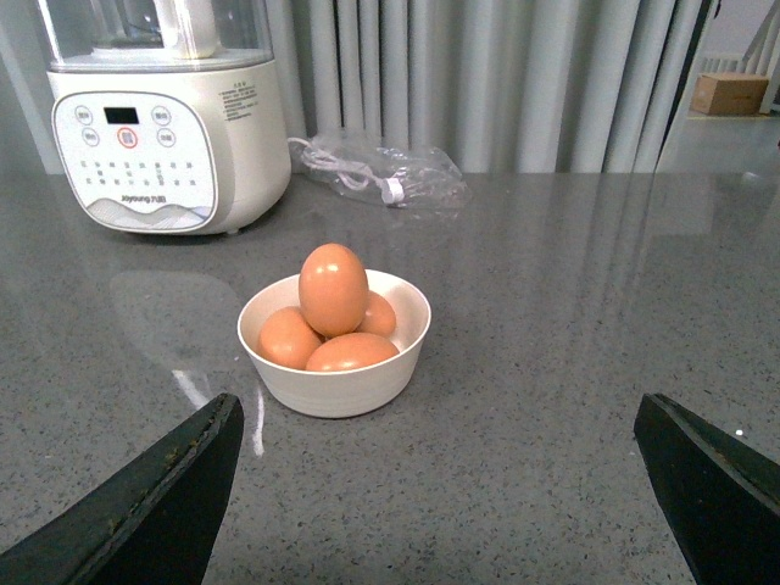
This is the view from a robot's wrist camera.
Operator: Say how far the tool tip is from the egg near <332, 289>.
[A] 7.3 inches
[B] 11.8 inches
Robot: A
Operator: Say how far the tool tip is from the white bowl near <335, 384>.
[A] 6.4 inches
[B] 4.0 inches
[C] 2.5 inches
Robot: A
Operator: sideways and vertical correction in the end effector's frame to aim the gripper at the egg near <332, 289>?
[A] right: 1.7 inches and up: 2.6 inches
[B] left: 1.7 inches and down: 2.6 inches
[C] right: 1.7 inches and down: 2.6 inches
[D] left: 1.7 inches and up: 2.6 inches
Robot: B
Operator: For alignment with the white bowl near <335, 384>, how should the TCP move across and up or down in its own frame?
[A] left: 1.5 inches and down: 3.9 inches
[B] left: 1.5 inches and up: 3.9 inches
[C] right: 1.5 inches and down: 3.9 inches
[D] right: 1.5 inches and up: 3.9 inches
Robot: A
